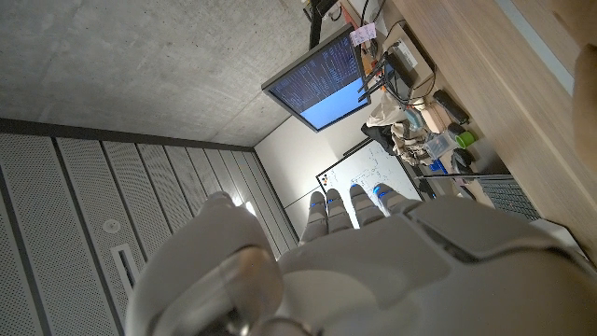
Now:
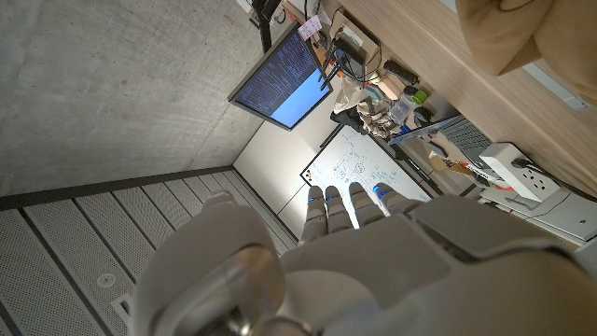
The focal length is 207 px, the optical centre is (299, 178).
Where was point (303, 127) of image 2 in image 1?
[331, 131]
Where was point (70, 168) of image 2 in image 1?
[104, 112]
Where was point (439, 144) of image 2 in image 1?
[472, 192]
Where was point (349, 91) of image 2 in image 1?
[388, 108]
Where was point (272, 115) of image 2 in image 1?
[303, 113]
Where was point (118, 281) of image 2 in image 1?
[122, 230]
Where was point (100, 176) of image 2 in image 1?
[129, 127]
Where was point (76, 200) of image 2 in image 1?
[102, 143]
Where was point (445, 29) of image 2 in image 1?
[524, 79]
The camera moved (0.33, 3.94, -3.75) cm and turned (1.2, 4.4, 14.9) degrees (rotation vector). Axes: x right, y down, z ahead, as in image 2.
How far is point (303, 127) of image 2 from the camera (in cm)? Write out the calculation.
Match in image 1: (331, 131)
Lens distortion: small
With the camera's turn undone = (331, 131) rotated by (-1.2, -4.4, -14.9) degrees = (303, 131)
Disparity in y = 131 − 127 = 4 px, too small to triangulate
Estimated depth ≈ 248.7 cm
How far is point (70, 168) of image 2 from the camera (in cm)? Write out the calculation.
Match in image 1: (104, 112)
Lens distortion: small
With the camera's turn undone = (104, 112) rotated by (-1.2, -4.4, -14.9) degrees = (61, 170)
Disparity in x = 61 − 70 = -9 px, too small to triangulate
Estimated depth ≈ 116.2 cm
